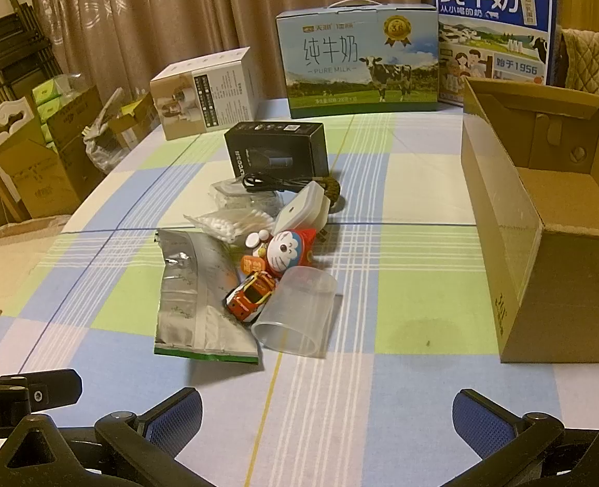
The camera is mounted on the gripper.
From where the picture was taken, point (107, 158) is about one thousand two hundred seven millimetres away.
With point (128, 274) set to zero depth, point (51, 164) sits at six hundred eighty-five millimetres.
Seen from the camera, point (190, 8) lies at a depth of one thousand four hundred forty-three millimetres.
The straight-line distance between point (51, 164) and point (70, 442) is one thousand three hundred fifty-eight millimetres.
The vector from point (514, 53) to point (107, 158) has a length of one thousand two hundred seventeen millimetres.
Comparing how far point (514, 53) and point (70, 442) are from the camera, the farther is point (514, 53).
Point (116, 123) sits one thousand one hundred seventy-nine millimetres from the camera.
